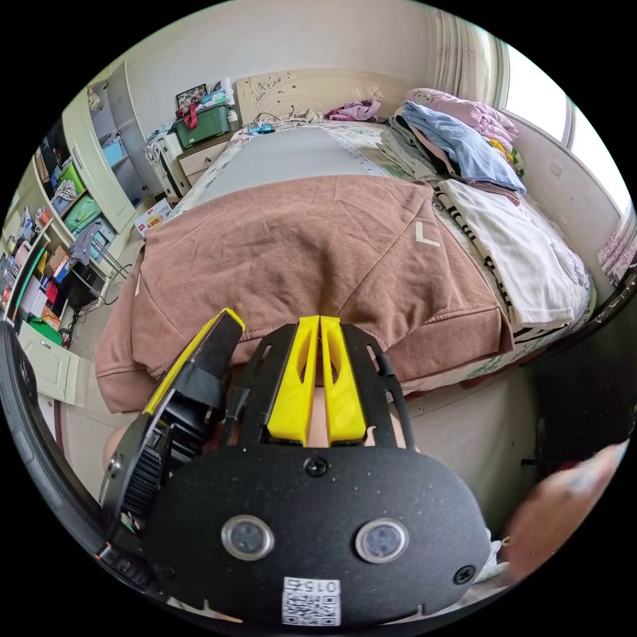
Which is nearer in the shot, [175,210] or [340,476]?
[340,476]

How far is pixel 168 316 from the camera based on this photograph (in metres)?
0.194

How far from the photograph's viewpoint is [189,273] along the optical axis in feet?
0.740

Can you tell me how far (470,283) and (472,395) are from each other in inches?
29.60

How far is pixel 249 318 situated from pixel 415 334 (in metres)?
0.192

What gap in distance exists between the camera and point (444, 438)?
1.932 ft

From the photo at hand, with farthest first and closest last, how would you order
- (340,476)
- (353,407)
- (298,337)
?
(298,337), (353,407), (340,476)

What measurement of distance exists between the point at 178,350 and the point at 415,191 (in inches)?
19.69

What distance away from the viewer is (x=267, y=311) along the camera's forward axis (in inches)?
7.98

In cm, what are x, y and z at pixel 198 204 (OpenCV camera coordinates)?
(-36.3, -35.4, 42.8)

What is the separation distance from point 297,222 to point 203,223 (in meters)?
0.201

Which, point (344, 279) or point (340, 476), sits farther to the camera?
point (344, 279)

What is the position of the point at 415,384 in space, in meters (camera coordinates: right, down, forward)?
(0.148, 0.096, 0.256)

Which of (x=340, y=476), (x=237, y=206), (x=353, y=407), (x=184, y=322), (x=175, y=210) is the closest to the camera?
(x=340, y=476)

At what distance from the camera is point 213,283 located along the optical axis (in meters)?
0.215

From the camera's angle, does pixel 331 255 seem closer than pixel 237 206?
Yes

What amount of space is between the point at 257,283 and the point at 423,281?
0.658ft

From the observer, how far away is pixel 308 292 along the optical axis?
0.209 metres

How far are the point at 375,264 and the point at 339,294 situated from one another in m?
0.061

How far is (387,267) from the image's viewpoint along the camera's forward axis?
0.210 m

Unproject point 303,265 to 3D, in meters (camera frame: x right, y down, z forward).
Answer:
(-0.018, -0.066, 0.214)

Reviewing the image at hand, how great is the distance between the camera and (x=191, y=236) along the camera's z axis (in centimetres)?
26.8

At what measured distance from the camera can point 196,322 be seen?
197mm
